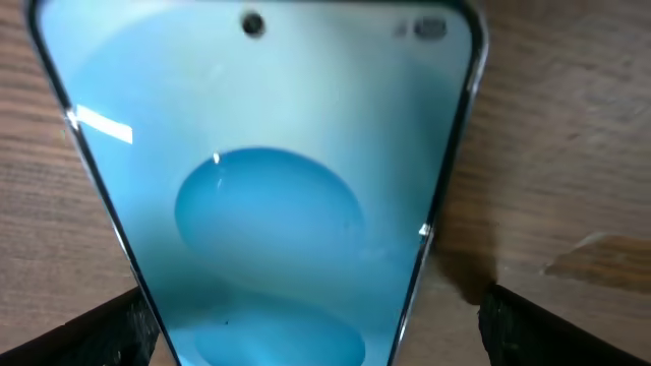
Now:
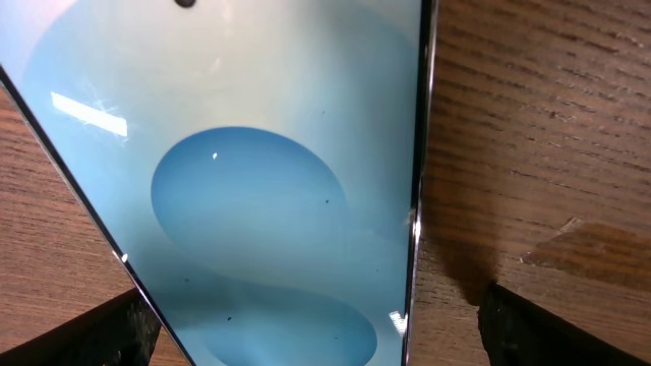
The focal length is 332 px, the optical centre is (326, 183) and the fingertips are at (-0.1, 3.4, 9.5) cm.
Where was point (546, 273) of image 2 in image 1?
[566, 284]
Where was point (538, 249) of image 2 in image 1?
[557, 261]
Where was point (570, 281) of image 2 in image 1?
[589, 290]
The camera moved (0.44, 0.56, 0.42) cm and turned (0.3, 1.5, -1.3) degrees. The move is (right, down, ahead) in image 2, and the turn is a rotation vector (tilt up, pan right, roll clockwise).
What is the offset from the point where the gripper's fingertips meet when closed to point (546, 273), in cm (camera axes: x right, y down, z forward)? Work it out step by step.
Same point in image 1: (566, 284)
Lens distortion: small
With the camera's turn undone = (566, 284) rotated by (-0.3, -1.5, 1.3) degrees = (551, 289)
Disparity in y = 289 − 273 = 16 px
Pixels from centre = 289 − 183 = 106 px
Depth = (focal length × move down − pixels from centre × move ahead) / disparity = (332 × 0.56 − 106 × 0.42) / 16 = (185.92 − 44.52) / 16 = 141.4 / 16 = 8.8 cm
Right of the camera = (x − centre x) × depth / focal length = (546 − 326) × 8.8 / 332 = 5.8 cm
Down from the camera = (y − centre y) × depth / focal length = (273 − 183) × 8.8 / 332 = 2.4 cm
Offset = (right, down, depth) − fingertips = (5.8, 2.4, 8.8) − (-0.1, 3.4, 9.5) = (5.9, -1.0, -0.7) cm
Between the fingers? no
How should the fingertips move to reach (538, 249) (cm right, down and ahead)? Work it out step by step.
Same point in image 1: (557, 261)
Lens distortion: small
With the camera's turn undone = (557, 261) rotated by (-0.3, -1.5, 1.3) degrees = (543, 266)
Disparity in y = 266 − 249 = 17 px
Pixels from centre = 266 − 183 = 83 px
Depth = (focal length × move down − pixels from centre × move ahead) / disparity = (332 × 0.56 − 83 × 0.42) / 17 = (185.92 − 34.86) / 17 = 151.06 / 17 = 8.9 cm
Right of the camera = (x − centre x) × depth / focal length = (538 − 326) × 8.9 / 332 = 5.7 cm
Down from the camera = (y − centre y) × depth / focal length = (249 − 183) × 8.9 / 332 = 1.8 cm
Offset = (right, down, depth) − fingertips = (5.7, 1.8, 8.9) − (-0.1, 3.4, 9.5) = (5.8, -1.6, -0.6) cm
Between the fingers? no
